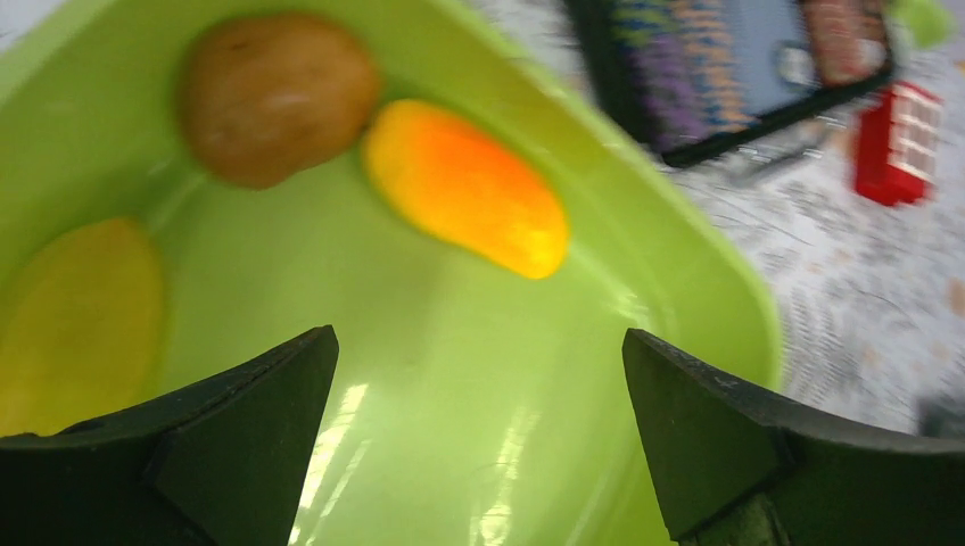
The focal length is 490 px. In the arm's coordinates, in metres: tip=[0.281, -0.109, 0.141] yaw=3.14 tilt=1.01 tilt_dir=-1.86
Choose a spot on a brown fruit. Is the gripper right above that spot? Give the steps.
Brown fruit: at (282, 80)
Where the gripper would land: (383, 328)
Gap right in the picture ≈ -0.056 m
Gap up in the picture ≈ 0.102 m
Picture right, in the arm's axes = (cos(yaw), sin(yaw)) = (cos(3.14), sin(3.14)) = (-1.000, 0.002)
Picture up, in the arm's axes = (-sin(yaw), cos(yaw)) = (-0.002, -1.000)
Move = gap right · picture right + gap up · picture up = -0.056 · (-1.000, 0.002) + 0.102 · (-0.002, -1.000) = (0.056, -0.102) m
Target = tip + move = (0.281, -0.109) + (0.056, -0.102) = (0.337, -0.211) m
Length of the move = √(0.056² + (-0.102)²) = 0.116 m
Lined up (within 0.02 m)? 0.116 ≥ 0.02, so no
